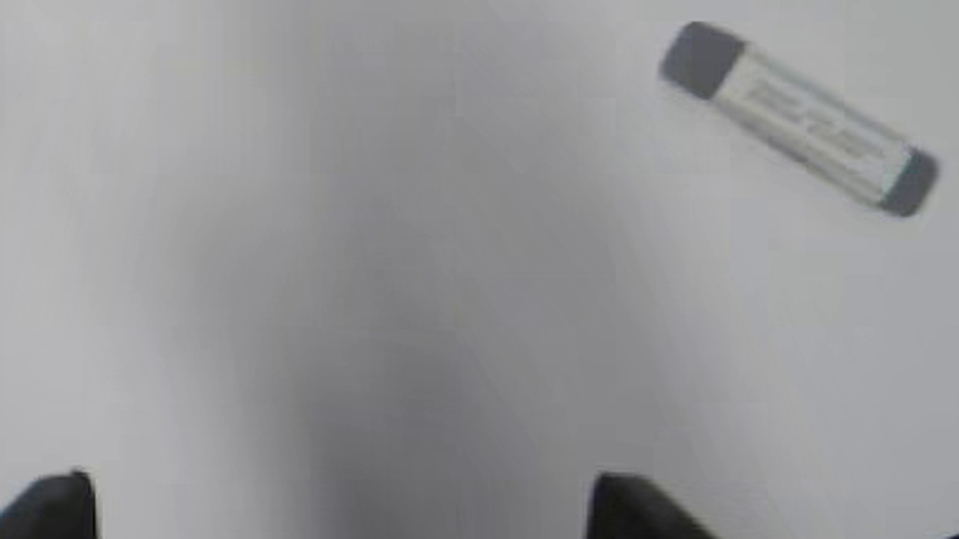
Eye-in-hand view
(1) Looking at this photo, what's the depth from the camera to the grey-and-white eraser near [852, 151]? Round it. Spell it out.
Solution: Twenty-seven centimetres.
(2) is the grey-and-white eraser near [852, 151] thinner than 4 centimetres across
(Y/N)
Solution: Y.
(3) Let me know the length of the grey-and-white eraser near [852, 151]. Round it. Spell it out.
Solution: Seven centimetres.
